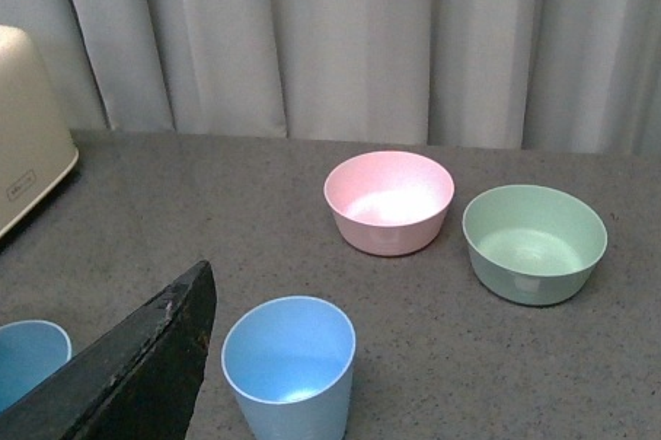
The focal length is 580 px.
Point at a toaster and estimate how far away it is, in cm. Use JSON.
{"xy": [0, 143], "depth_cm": 52.0}
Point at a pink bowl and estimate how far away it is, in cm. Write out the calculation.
Pixel: (388, 198)
Edge pixels: (328, 203), (449, 203)
Span in the image = 449 - 328 = 121 px
Actual span ≈ 11.3 cm
Depth = focal length × actual span / span in the image = 580 × 11.3 / 121 = 54.2 cm
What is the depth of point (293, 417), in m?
0.31
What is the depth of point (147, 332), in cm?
7.9
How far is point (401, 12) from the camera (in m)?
0.60
